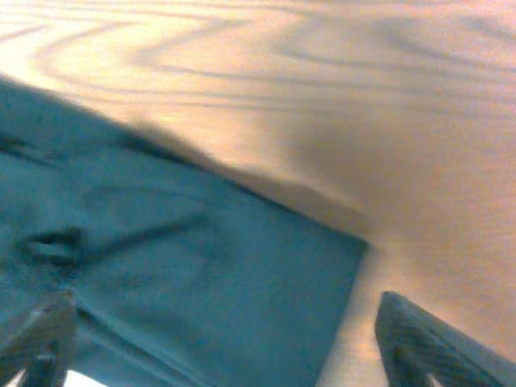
How far is it, along the gripper's heading, from the fingertips to the dark cloth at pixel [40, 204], in cm?
Answer: 18.7
left or right of the gripper, the dark cloth?
Answer: left
